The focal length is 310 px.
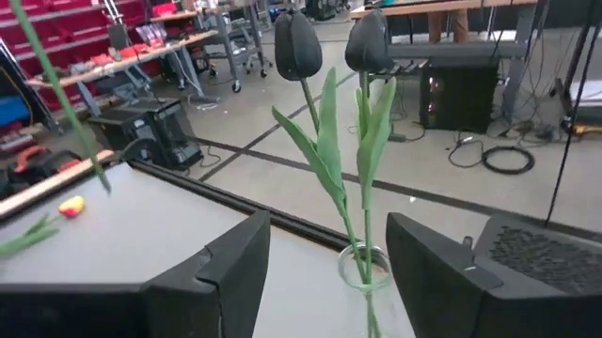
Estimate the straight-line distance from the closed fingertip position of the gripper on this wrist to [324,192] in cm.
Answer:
178.1

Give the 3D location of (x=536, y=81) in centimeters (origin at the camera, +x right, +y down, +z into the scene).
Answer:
(194.4, -74.1, 249.3)

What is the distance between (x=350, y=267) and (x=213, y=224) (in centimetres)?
33.4

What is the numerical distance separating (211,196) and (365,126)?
41.6cm

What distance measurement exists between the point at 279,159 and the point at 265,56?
276.1 centimetres

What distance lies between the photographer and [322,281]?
0.395 m

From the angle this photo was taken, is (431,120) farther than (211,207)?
Yes

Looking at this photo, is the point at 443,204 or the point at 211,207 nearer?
the point at 211,207

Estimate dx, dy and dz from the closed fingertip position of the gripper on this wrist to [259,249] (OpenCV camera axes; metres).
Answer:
(-0.023, 0.004, -0.024)

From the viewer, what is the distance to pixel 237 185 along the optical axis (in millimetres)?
2097

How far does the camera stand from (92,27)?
3.467 m

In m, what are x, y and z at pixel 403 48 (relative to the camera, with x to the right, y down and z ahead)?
(0.773, -0.938, 2.322)

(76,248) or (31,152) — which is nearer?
(76,248)

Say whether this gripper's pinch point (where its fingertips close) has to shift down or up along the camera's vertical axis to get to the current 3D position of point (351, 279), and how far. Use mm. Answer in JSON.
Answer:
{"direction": "down", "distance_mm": 68}

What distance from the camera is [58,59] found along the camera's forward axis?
331.6 cm

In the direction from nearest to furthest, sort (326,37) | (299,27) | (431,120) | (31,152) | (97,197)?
(299,27) → (97,197) → (31,152) → (431,120) → (326,37)

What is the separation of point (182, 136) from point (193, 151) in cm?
14.5

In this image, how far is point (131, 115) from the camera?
7.018ft

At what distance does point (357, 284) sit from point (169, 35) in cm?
397.1

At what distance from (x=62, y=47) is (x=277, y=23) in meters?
4.223

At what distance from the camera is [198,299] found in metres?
0.048

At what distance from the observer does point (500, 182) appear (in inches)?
66.75

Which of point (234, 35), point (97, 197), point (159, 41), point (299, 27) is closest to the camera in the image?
point (299, 27)

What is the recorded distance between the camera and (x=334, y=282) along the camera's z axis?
1.281ft

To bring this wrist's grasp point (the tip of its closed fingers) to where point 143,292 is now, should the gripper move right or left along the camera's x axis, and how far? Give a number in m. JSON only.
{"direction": "left", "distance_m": 0.029}

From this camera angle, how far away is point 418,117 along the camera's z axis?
248.9 cm

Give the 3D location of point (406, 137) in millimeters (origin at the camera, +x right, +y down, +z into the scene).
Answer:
(783, -246, 2277)
